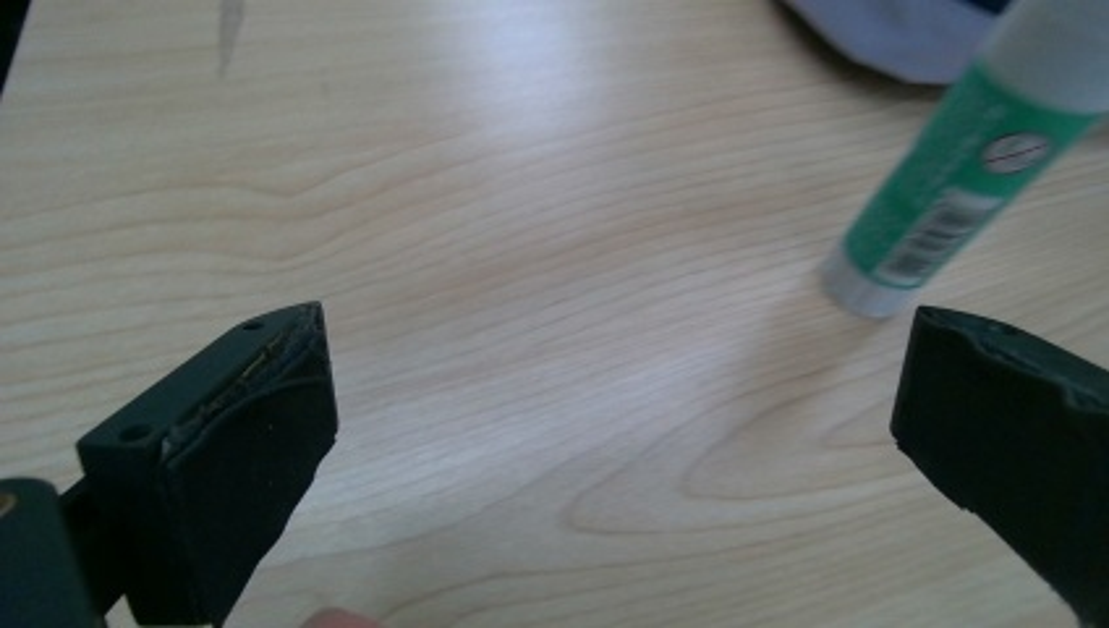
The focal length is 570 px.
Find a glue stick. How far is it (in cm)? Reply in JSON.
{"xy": [961, 168], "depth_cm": 12.0}
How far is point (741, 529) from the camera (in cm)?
13.1
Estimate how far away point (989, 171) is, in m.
0.117
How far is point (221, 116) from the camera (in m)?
0.193
